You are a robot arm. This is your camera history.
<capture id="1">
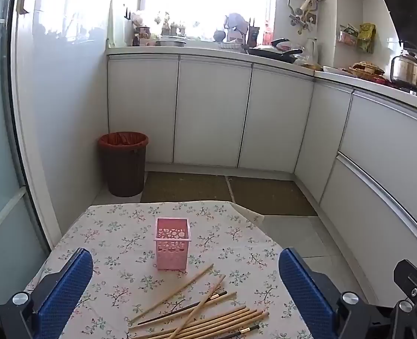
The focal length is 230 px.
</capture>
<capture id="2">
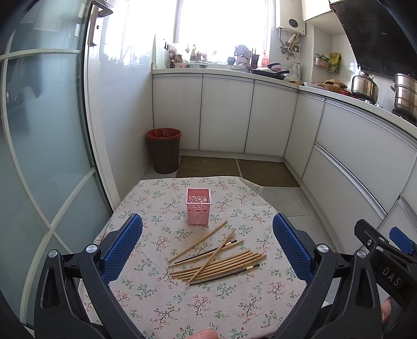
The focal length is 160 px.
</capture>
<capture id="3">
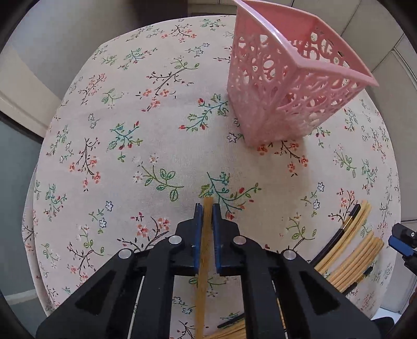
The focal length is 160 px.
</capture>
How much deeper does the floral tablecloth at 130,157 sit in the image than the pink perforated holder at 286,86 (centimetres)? The floral tablecloth at 130,157 is farther by 7.9cm.
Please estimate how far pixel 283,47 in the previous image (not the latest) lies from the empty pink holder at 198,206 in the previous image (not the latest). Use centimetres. Somewhere around 187.7cm.
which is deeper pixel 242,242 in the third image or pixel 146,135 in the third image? Pixel 146,135 in the third image is farther.
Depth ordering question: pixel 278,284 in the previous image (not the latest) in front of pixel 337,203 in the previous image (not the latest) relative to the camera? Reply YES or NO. YES
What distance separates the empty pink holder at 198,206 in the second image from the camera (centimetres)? 46.5cm or so.
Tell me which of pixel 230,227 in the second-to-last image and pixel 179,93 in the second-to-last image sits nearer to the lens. That would be pixel 230,227 in the second-to-last image.
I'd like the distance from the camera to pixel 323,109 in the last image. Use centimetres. I'd say 7.7cm.
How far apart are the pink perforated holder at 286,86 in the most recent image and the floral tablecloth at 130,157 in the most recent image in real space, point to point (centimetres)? They're about 13.2cm apart.
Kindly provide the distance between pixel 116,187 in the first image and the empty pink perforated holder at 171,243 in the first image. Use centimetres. 80.5cm or so.
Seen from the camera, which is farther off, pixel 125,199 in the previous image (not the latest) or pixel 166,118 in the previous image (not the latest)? Pixel 166,118 in the previous image (not the latest) is deeper.
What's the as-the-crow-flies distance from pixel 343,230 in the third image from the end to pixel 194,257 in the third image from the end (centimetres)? Best guess: 77.3cm.
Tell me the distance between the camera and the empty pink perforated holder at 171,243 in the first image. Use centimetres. Roughly 44.9cm.
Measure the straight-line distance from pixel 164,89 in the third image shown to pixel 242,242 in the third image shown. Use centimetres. My estimate is 15.5cm.
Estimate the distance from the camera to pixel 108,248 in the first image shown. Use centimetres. Roughly 51.0cm from the viewpoint.
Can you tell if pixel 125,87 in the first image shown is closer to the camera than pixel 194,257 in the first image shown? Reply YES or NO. NO
